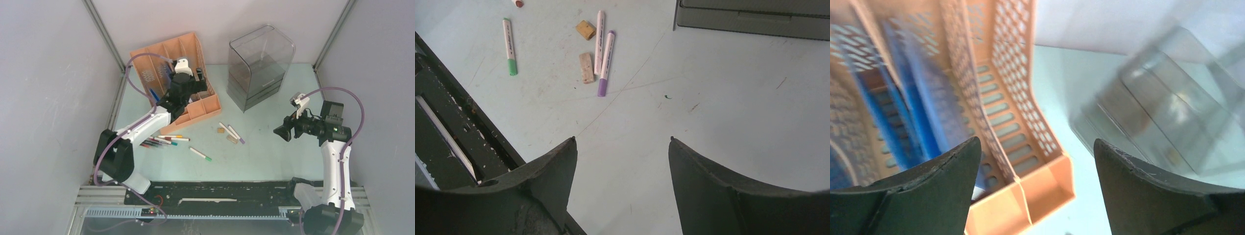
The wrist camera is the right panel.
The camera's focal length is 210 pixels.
### Given the gripper's current pointing direction, how far ahead of the fingertips is the peach organiser at x=1012, y=73? No need to be exact.
Roughly 8 inches ahead of the tips.

### Tell me whether the peach organiser at x=1012, y=73 sits left of the fingers. Yes or no?
yes

